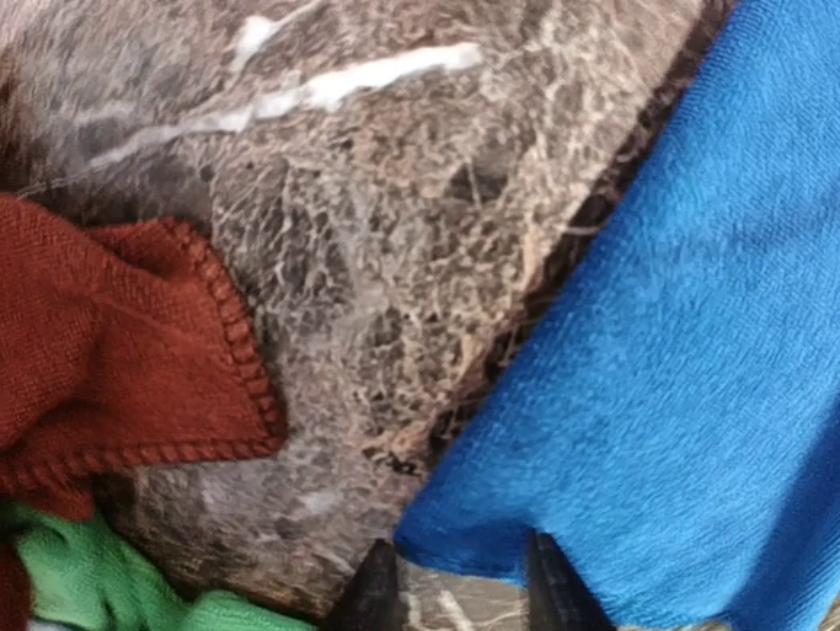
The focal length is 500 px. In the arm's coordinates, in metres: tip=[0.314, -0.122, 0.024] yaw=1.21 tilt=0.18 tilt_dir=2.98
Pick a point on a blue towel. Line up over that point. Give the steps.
Blue towel: at (708, 420)
Going straight down, the gripper lands at: (465, 540)
Gap right in the image: about 0.049 m
Gap up in the image: about 0.027 m
Image right, in the arm's axes = (cos(yaw), sin(yaw)) = (cos(1.21), sin(1.21)) = (0.353, 0.936)
Image up, in the arm's axes = (-sin(yaw), cos(yaw)) = (-0.936, 0.353)
Move = gap right * image right + gap up * image up = 0.049 * (0.353, 0.936) + 0.027 * (-0.936, 0.353) = (-0.008, 0.055) m
Goal = tip + move = (0.314, -0.122) + (-0.008, 0.055) = (0.306, -0.067) m
Length of the move = sqrt((-0.008)^2 + 0.055^2) = 0.056 m
Lined up to begin with (within 0.02 m)? 0.056 >= 0.02, so no
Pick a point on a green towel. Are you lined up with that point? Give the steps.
Green towel: at (95, 588)
Going straight down, the gripper lands at: (465, 540)
Gap right in the image: about -0.099 m
Gap up in the image: about -0.023 m
Image right, in the arm's axes = (cos(yaw), sin(yaw)) = (cos(1.21), sin(1.21)) = (0.353, 0.936)
Image up, in the arm's axes = (-sin(yaw), cos(yaw)) = (-0.936, 0.353)
Move = gap right * image right + gap up * image up = -0.099 * (0.353, 0.936) + (-0.023) * (-0.936, 0.353) = (-0.013, -0.101) m
Goal = tip + move = (0.314, -0.122) + (-0.013, -0.101) = (0.301, -0.223) m
Length of the move = sqrt((-0.013)^2 + (-0.101)^2) = 0.102 m
Lined up (within 0.02 m)? 0.102 >= 0.02, so no
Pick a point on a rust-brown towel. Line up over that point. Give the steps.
Rust-brown towel: at (131, 364)
Going straight down, the gripper lands at: (465, 540)
Gap right in the image: about -0.067 m
Gap up in the image: about 0.041 m
Image right, in the arm's axes = (cos(yaw), sin(yaw)) = (cos(1.21), sin(1.21)) = (0.353, 0.936)
Image up, in the arm's axes = (-sin(yaw), cos(yaw)) = (-0.936, 0.353)
Move = gap right * image right + gap up * image up = -0.067 * (0.353, 0.936) + 0.041 * (-0.936, 0.353) = (-0.062, -0.048) m
Goal = tip + move = (0.314, -0.122) + (-0.062, -0.048) = (0.252, -0.170) m
Length of the move = sqrt((-0.062)^2 + (-0.048)^2) = 0.078 m
Lined up to begin with (within 0.02 m)? 0.078 >= 0.02, so no
